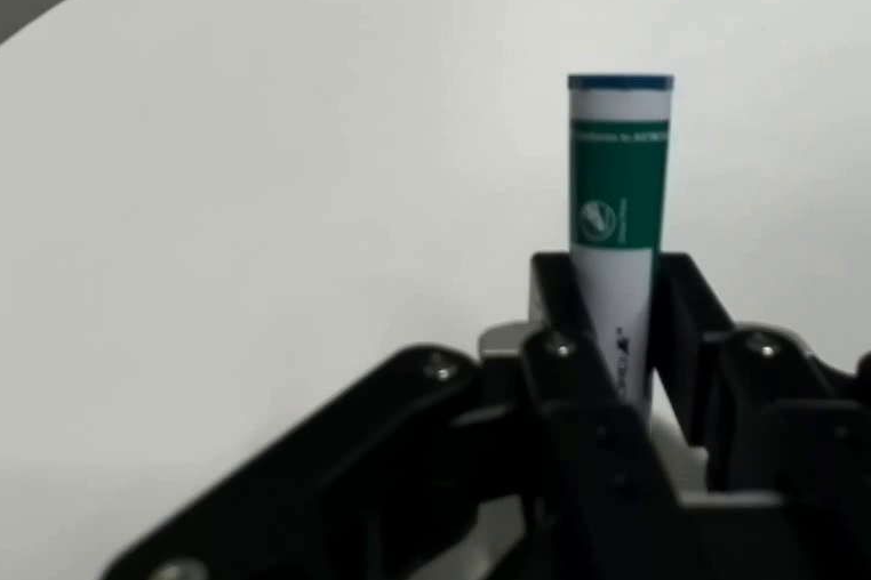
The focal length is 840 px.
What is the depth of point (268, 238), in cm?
32.3
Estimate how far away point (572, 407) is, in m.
0.106
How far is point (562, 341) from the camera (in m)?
0.128
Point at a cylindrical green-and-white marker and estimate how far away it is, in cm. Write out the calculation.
Position in the image: (620, 103)
Opposite edges: (571, 243), (659, 244)
Size in pixels = √((659 - 571)² + (244 - 243)²) = 88 px
Physical size ≈ 1.7 cm
Depth = focal length × physical size / size in pixels = 840 × 1.7 / 88 = 16.2 cm
